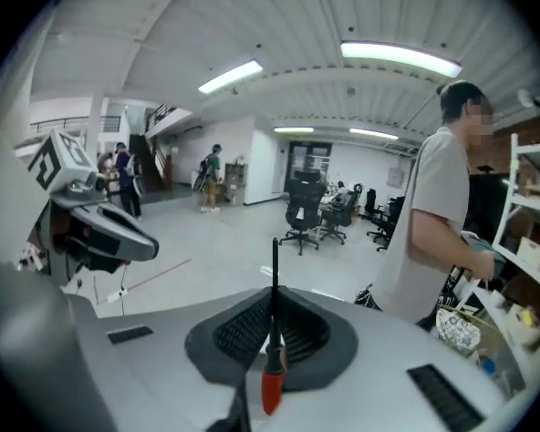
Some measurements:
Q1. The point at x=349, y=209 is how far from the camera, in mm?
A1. 2184 mm

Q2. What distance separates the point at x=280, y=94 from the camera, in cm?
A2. 225.8 cm

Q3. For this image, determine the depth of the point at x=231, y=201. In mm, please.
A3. 4141 mm

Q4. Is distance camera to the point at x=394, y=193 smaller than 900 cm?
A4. Yes

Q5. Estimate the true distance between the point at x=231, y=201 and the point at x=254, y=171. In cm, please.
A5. 115.6 cm

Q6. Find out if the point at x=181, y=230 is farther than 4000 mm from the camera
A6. No

